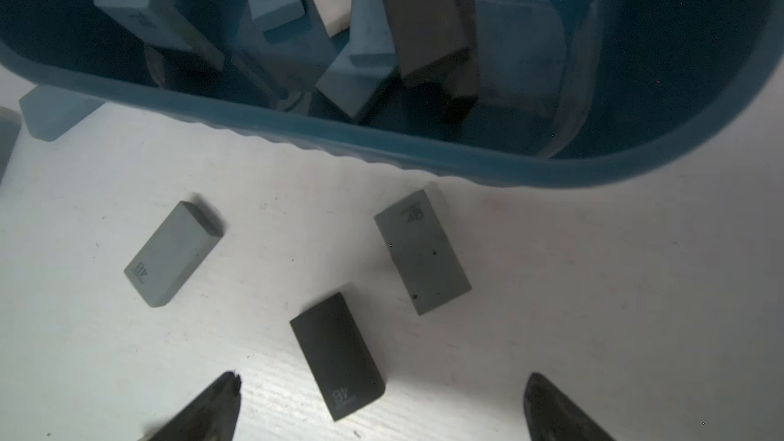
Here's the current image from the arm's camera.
Q1. Lateral shift needed to align the end effector with the black eraser seen at (x=335, y=351) (cm)? A rough figure will do.
A1. 2 centimetres to the left

Q2. My fingers vs the grey eraser seen at (x=185, y=237): how far apart, left to right?
A: 9 centimetres to the left
B: 9 centimetres to the right
A2. A

Q3. How far must the jaws travel forward to reach the level of the grey eraser seen at (x=185, y=237)?
A: 13 centimetres
B: 2 centimetres
C: 3 centimetres
D: 6 centimetres
A3. D

Q4. How much farther forward along the gripper's axis is the black eraser seen at (x=335, y=351) than the fingertips?
A: 7 centimetres
B: 10 centimetres
C: 5 centimetres
D: 3 centimetres
A4. D

